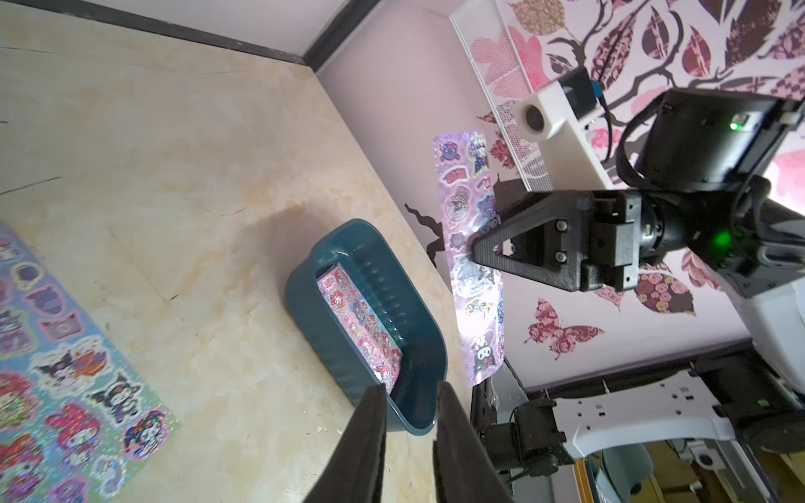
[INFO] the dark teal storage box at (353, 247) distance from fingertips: 13.1 in.
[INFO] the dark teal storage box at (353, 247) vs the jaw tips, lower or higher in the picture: Higher.
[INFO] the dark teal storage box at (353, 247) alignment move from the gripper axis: 3.0 in to the left and 4.2 in down.
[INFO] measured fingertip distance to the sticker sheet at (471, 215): 5.2 in.
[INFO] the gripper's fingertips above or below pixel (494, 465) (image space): Above.
